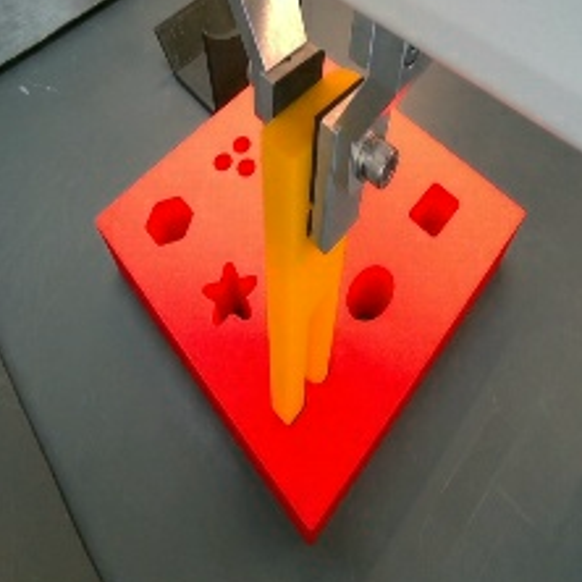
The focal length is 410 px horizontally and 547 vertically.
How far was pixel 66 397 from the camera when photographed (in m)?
0.303

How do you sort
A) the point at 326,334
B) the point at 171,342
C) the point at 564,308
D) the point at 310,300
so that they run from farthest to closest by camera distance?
the point at 564,308 → the point at 171,342 → the point at 326,334 → the point at 310,300

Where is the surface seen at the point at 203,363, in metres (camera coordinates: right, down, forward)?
(-0.056, 0.034, 0.259)

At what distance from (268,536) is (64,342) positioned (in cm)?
19.6

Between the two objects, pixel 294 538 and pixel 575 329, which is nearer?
pixel 294 538

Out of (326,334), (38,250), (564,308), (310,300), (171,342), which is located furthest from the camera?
(38,250)

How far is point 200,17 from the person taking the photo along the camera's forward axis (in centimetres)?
44.8

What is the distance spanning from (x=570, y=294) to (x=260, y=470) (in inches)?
10.40

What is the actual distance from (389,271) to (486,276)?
74 millimetres

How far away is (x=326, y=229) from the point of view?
0.130m

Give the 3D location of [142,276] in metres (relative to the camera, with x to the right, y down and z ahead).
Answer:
(-0.104, -0.008, 0.285)

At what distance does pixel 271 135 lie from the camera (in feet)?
0.401

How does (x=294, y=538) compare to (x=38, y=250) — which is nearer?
(x=294, y=538)

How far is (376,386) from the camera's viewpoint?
250mm

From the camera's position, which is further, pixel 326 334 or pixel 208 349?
pixel 208 349

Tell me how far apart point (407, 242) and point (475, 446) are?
11.5 cm

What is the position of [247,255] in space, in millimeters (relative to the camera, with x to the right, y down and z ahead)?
(-31, -19, 290)

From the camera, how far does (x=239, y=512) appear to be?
26.9cm

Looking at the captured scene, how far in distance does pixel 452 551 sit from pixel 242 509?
0.134m

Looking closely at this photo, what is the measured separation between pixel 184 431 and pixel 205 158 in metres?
0.159

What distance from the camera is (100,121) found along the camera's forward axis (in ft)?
1.385

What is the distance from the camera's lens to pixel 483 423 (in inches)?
11.38

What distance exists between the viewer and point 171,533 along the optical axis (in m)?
0.265
